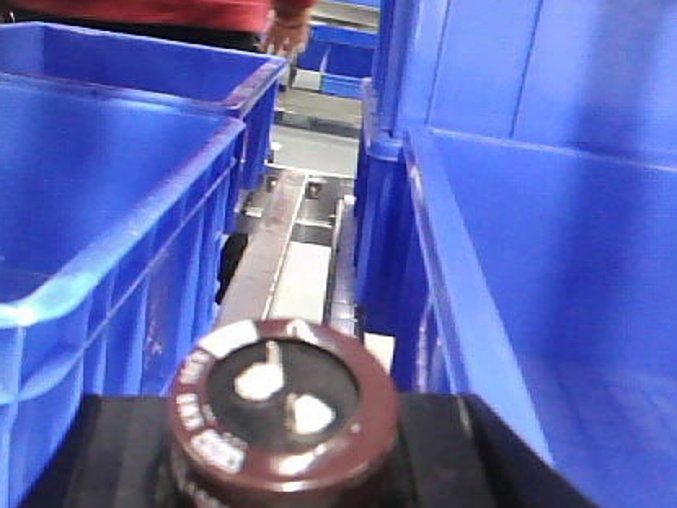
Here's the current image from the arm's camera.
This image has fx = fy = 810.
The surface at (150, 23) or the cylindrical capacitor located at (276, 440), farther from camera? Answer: I think the surface at (150, 23).
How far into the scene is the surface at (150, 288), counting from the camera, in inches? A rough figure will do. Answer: Roughly 16 inches.
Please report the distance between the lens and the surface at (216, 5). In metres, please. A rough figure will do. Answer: I'd estimate 1.13 metres.
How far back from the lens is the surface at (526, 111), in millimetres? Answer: Its depth is about 610 millimetres.
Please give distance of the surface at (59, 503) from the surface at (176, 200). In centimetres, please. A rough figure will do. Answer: Somewhere around 32 centimetres.
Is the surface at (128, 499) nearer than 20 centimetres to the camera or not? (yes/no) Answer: Yes
